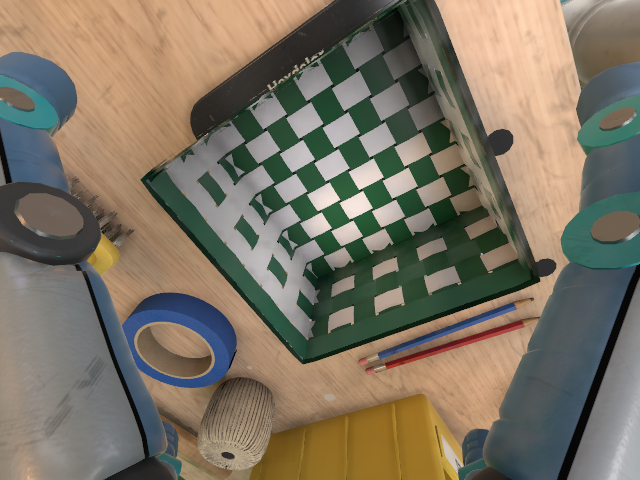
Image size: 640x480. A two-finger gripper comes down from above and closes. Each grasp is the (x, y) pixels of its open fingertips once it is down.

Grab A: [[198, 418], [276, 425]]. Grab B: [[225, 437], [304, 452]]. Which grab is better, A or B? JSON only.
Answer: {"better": "A", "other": "finger_hits_object"}

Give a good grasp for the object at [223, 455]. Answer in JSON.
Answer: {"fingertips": [[197, 413], [278, 434]]}

